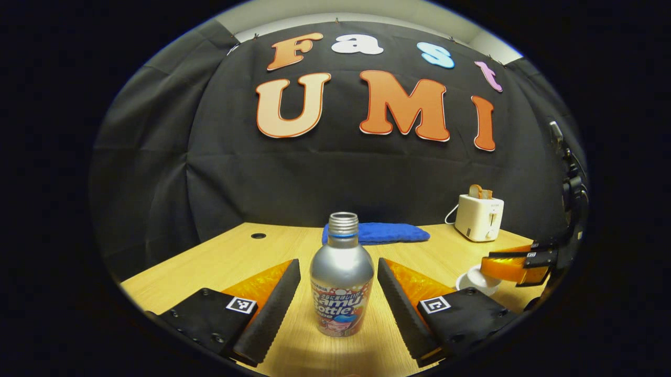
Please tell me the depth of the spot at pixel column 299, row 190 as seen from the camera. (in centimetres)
Approximately 57.3 centimetres.

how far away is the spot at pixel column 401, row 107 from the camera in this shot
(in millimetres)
Approximately 501 millimetres.

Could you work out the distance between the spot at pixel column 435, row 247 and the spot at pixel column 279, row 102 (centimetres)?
Approximately 74.0 centimetres.

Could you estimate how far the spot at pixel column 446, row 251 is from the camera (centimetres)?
Approximately 37.5 centimetres.

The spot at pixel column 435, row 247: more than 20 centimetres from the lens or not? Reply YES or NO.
YES.

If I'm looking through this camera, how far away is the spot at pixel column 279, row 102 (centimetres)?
Approximately 48.9 centimetres.

